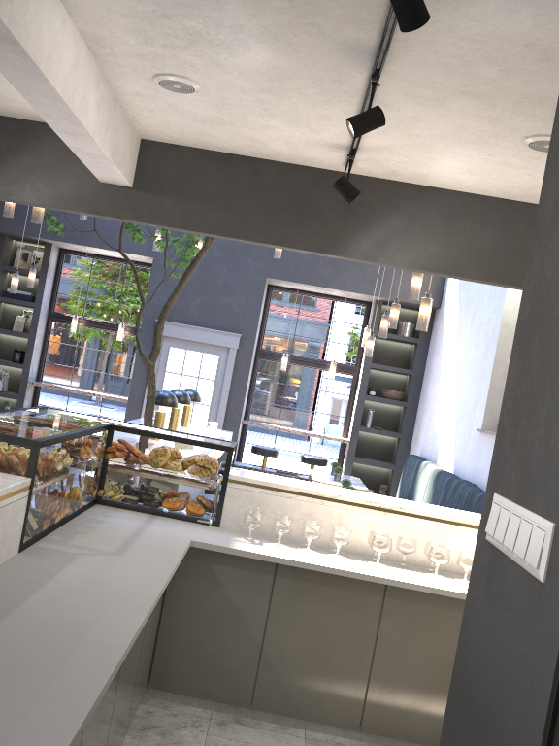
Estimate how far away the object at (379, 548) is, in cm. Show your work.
Endpoints: (379, 531), (379, 563)
Real size: about 17.1 cm
Size in pixels = 563 - 531 = 32 px
Focal length: about 860 px
Depth = focal length * real size / size in pixels = 860 * 17.1 / 32 = 459.6 cm
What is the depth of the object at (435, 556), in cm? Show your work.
Endpoints: (436, 543), (436, 574)
Real size: about 16.8 cm
Size in pixels = 574 - 543 = 31 px
Depth = focal length * real size / size in pixels = 860 * 16.8 / 31 = 466.1 cm
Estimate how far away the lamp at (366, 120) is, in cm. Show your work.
Endpoints: (347, 129), (383, 113)
Real size: about 15.9 cm
Size in pixels = sqrt((383 - 347)^2 + (129 - 113)^2) = 39 px
Depth = focal length * real size / size in pixels = 860 * 15.9 / 39 = 350.6 cm
